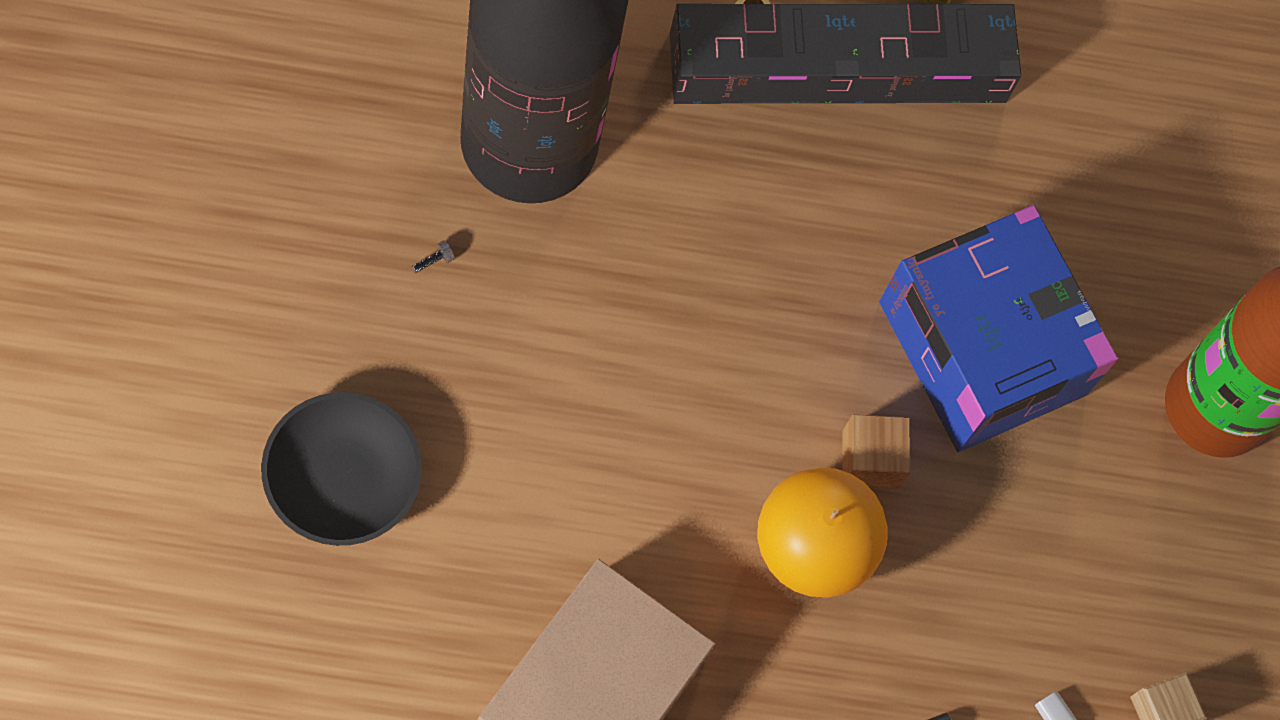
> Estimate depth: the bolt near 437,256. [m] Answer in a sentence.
The depth of the bolt near 437,256 is 1.4 m.
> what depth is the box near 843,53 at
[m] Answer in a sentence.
From the viewpoint of this photo, the box near 843,53 is 1.4 m away.
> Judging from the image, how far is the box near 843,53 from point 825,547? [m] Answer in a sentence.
The distance separating the box near 843,53 and point 825,547 is roughly 0.3 m.
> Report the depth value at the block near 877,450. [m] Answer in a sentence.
The camera sees the block near 877,450 at a depth of 1.3 m.
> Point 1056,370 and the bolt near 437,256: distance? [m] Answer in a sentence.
A straight line from point 1056,370 to the bolt near 437,256 would be 0.3 m long.
